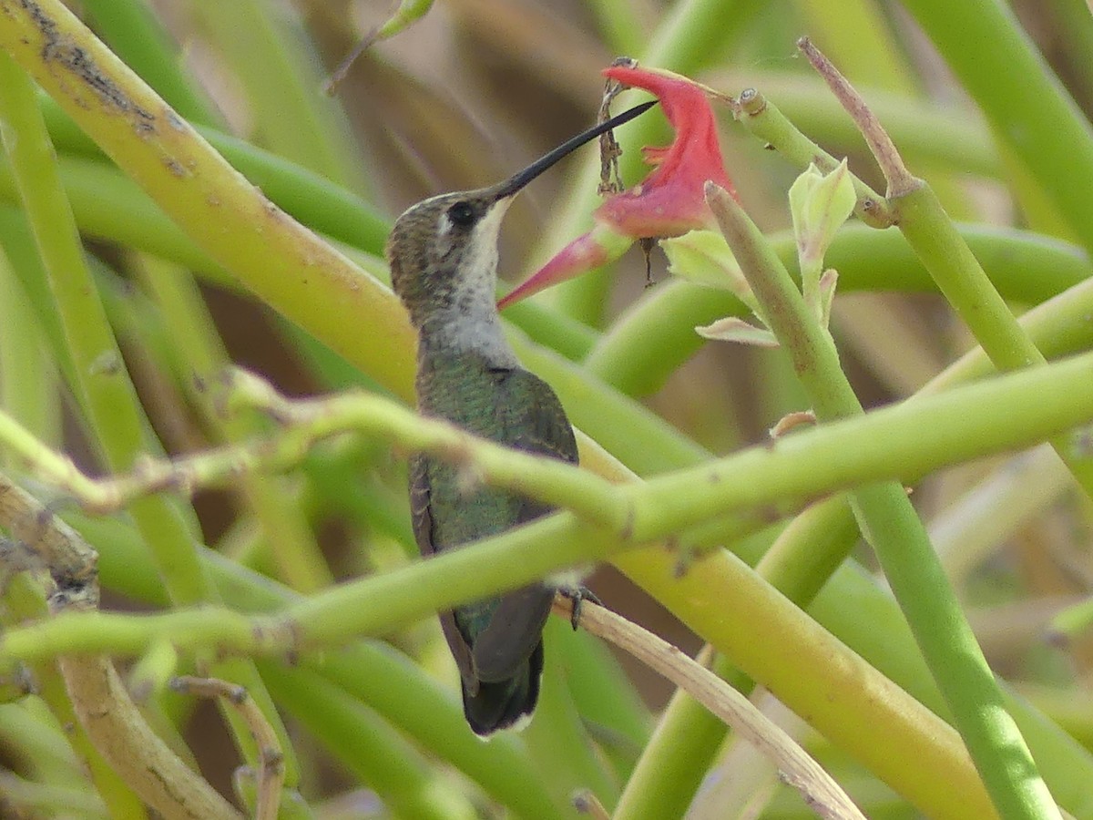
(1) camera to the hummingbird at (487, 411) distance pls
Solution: approximately 30.8 cm
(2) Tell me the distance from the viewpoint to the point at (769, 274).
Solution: approximately 18.5 cm
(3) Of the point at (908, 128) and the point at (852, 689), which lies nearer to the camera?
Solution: the point at (852, 689)
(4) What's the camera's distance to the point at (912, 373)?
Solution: approximately 40.1 cm
